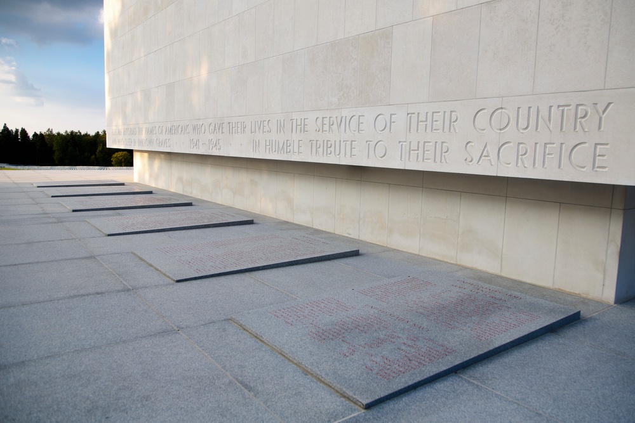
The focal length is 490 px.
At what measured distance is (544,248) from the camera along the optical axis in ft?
23.9

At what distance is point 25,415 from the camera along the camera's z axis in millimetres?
3596

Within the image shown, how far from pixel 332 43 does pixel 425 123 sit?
3.23m

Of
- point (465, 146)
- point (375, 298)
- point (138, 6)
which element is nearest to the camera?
point (375, 298)

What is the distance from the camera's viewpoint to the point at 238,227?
11.7 m

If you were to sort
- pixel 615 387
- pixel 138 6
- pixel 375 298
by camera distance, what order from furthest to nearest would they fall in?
pixel 138 6
pixel 375 298
pixel 615 387

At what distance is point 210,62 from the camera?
49.2 feet

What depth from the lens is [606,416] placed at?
3828 mm

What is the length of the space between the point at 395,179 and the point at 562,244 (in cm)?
350

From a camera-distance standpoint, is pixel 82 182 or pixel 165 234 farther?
pixel 82 182

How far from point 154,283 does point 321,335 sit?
9.92 feet

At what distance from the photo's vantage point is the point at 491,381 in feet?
14.2

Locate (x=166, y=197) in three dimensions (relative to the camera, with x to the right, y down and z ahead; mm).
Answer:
(-5263, -488, 17250)

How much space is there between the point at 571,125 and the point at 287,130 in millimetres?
6650

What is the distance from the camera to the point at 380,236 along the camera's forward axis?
10117 mm

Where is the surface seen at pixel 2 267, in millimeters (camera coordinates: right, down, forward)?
(-4809, 862, 7539)

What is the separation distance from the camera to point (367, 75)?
9273mm

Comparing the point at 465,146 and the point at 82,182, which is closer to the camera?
the point at 465,146

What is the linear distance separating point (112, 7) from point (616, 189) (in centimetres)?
2465

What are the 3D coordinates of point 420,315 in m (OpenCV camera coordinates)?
(1.18, 1.19, 5.67)

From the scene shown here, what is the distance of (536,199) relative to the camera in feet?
24.1

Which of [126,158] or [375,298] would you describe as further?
[126,158]

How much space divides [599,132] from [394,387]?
4.08 meters
